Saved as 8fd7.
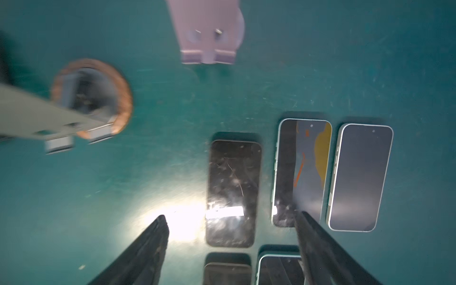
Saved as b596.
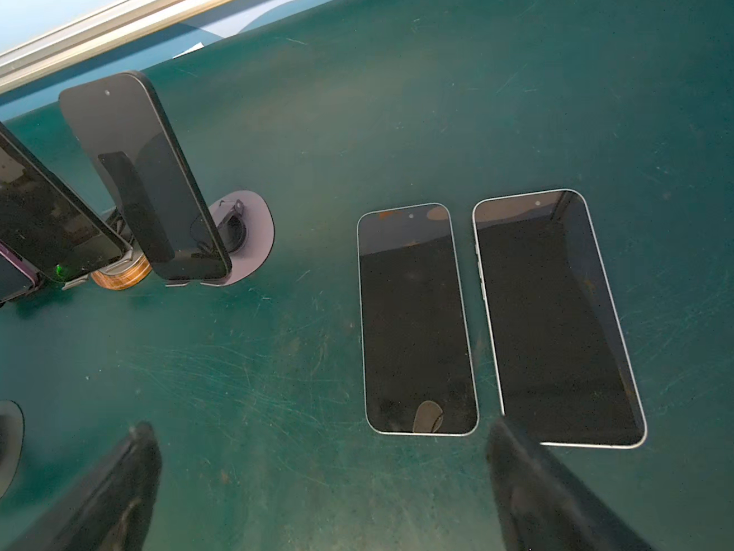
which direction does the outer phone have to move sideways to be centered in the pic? left
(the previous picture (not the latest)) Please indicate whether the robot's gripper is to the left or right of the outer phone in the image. left
